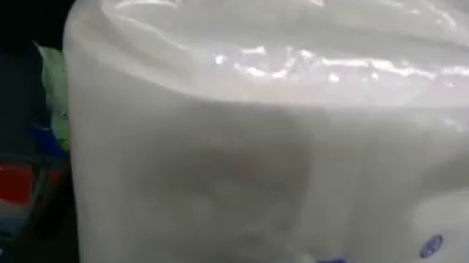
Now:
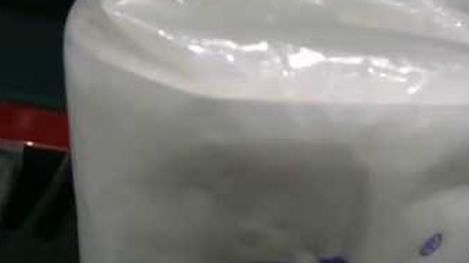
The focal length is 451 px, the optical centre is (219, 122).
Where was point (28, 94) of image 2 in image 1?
out of view
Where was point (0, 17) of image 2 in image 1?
out of view
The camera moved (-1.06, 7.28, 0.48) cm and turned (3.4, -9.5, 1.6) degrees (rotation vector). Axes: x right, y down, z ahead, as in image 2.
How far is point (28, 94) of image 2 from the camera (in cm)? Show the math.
Match in image 1: out of view, so can't triangulate
Depth by eye ≈ 41.5 cm
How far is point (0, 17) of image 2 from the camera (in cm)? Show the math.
Match in image 1: out of view, so can't triangulate
Depth by eye ≈ 49.3 cm
